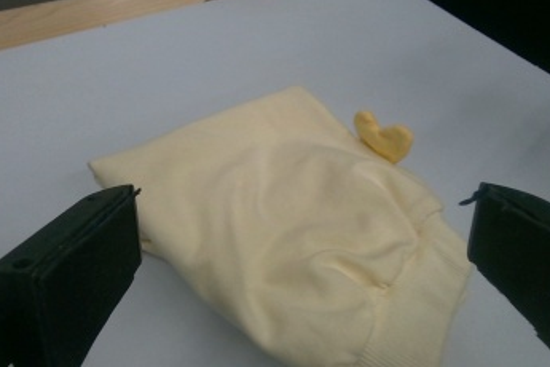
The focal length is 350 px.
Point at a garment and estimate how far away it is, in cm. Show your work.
Pixel: (298, 228)
Endpoints: (180, 130), (441, 347)
Size in the image = sqrt((441 - 180)^2 + (347 - 130)^2) = 339 px
Actual size: about 18.2 cm
Depth = focal length * actual size / size in the image = 350 * 18.2 / 339 = 18.8 cm
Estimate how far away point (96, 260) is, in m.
0.068
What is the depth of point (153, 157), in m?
0.203
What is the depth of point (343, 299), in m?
0.146
